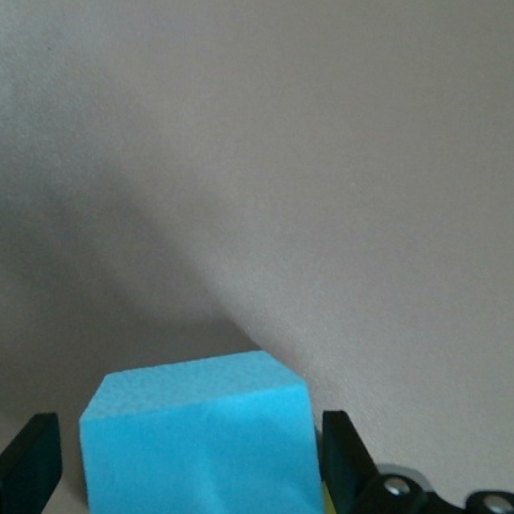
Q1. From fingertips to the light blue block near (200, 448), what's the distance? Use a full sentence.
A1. The gap between the jaw tips and the light blue block near (200, 448) is about 1.9 inches.

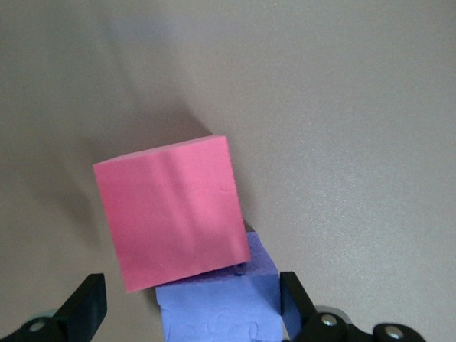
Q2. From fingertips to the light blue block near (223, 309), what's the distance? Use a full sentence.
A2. The gap between the jaw tips and the light blue block near (223, 309) is about 1.1 inches.

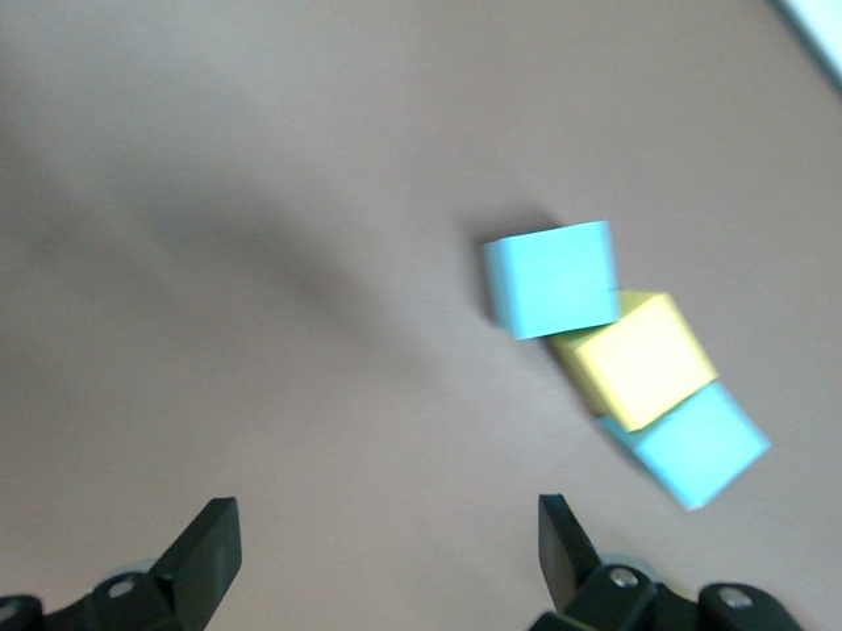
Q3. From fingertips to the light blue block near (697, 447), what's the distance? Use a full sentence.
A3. The gap between the jaw tips and the light blue block near (697, 447) is about 9.4 inches.

